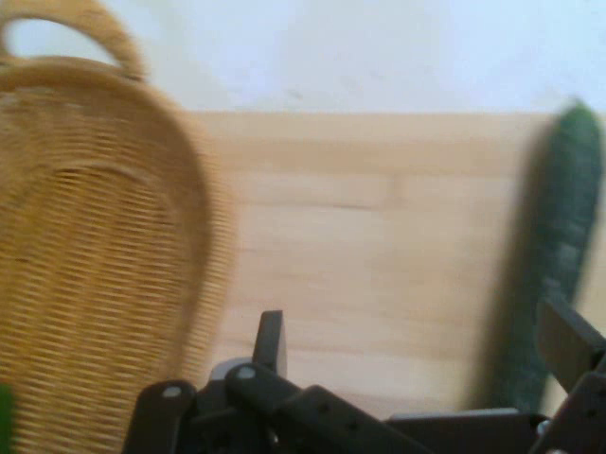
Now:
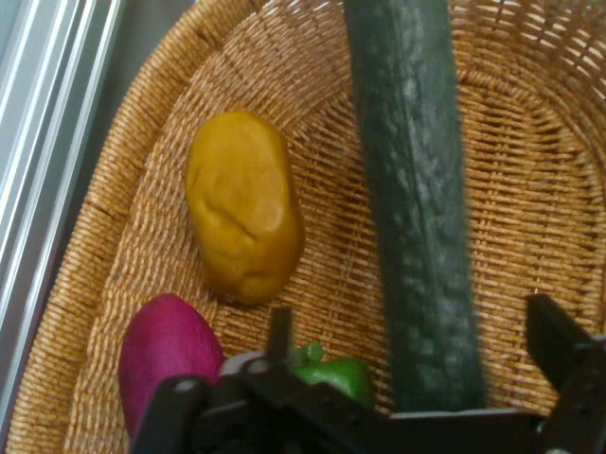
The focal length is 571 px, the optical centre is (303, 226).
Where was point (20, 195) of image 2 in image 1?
out of view
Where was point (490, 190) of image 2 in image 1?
[113, 253]
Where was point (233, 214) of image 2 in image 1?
out of view
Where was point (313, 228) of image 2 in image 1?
out of view
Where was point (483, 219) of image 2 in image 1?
[108, 274]
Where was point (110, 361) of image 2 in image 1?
out of view
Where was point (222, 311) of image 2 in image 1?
out of view
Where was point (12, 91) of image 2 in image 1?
out of view
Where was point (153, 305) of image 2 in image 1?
out of view
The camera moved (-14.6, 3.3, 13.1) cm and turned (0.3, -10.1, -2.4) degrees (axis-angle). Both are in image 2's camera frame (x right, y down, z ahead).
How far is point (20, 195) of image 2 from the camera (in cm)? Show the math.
In image 1: out of view, so can't triangulate
Depth by eye: about 35.3 cm
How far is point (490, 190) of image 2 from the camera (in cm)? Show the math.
In image 1: (113, 253)
Lens distortion: small
Without the rotation = (113, 253) rotated by (-0.3, 10.1, 2.4) degrees = (219, 249)
Shift in x = 219 - 490 = -271 px
Pixels from centre = 219 - 303 = -84 px
Depth = (focal length * move right - pixels from centre * move ahead) / shift = (571 * (-14.6) - (-84) * 13.1) / (-271) = (-8336.6 - (-1100.4)) / (-271) = -7236.2 / (-271) = 26.7 cm
